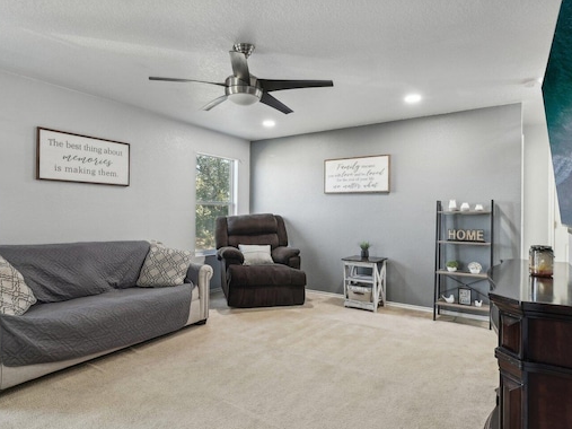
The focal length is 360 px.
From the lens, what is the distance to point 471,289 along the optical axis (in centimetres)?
414

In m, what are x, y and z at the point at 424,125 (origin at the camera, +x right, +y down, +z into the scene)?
(1.73, -1.11, 4.50)

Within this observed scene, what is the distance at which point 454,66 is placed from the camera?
298cm

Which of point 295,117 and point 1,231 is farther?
point 295,117

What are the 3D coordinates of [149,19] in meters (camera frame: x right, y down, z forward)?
(-0.88, -1.25, 2.24)

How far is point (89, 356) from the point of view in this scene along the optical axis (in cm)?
270

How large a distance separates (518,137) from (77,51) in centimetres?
435

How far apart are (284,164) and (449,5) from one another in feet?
12.2

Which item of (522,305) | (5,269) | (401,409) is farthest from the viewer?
(5,269)

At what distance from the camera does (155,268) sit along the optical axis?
3664 millimetres

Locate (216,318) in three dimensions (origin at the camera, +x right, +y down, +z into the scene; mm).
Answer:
(-775, 1149, 3944)

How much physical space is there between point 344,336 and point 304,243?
2192 millimetres

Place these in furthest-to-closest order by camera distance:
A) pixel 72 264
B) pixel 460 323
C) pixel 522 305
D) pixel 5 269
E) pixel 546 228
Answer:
pixel 546 228
pixel 460 323
pixel 72 264
pixel 5 269
pixel 522 305

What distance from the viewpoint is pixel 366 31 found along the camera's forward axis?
2.41m

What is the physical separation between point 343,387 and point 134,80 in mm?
3125

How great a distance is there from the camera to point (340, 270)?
5.14m

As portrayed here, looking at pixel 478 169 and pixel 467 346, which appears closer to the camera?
pixel 467 346

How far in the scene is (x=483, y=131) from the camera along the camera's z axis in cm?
415

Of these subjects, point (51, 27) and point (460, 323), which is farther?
point (460, 323)

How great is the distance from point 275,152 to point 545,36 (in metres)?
3.81

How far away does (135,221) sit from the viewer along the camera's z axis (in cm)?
416

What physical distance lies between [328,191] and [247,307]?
2.01 metres

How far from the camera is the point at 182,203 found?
187 inches
